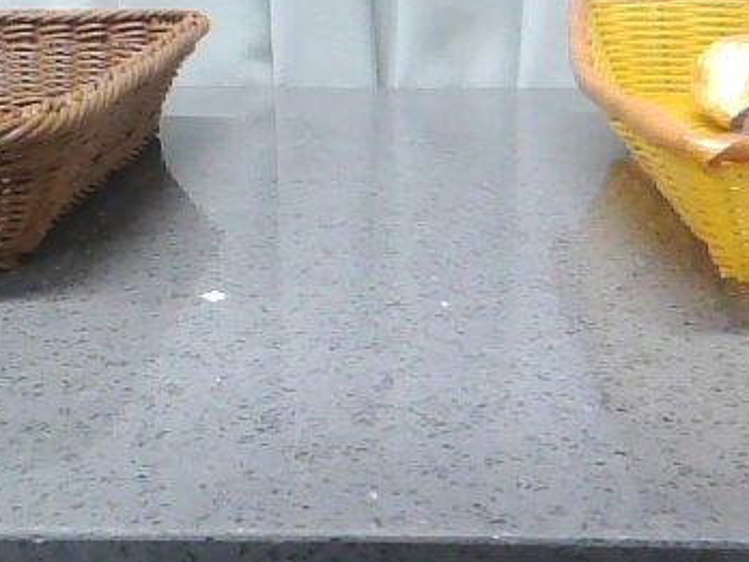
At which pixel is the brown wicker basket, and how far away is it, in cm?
(87, 89), 66.9 cm
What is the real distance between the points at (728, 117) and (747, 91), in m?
0.02
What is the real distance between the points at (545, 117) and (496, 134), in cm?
4.6
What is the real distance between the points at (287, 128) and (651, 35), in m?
0.31
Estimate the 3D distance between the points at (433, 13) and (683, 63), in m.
0.22
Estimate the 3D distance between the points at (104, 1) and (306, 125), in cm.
18.0
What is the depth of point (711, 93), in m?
0.59
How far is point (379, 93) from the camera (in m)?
0.85
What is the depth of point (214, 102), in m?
0.84
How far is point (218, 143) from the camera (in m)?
0.86
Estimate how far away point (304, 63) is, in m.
0.83
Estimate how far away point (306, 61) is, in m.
0.83
